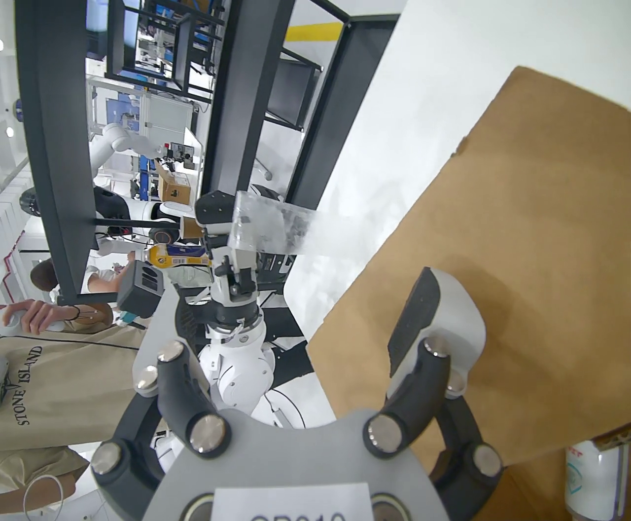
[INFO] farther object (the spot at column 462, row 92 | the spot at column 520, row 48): the spot at column 462, row 92
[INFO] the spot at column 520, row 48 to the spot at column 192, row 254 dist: 639 mm
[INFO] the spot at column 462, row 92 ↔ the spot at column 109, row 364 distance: 937 mm
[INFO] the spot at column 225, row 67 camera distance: 615 mm
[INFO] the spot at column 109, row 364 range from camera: 655 mm
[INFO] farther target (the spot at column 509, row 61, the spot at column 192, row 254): the spot at column 192, row 254
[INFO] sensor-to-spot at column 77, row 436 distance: 579 mm
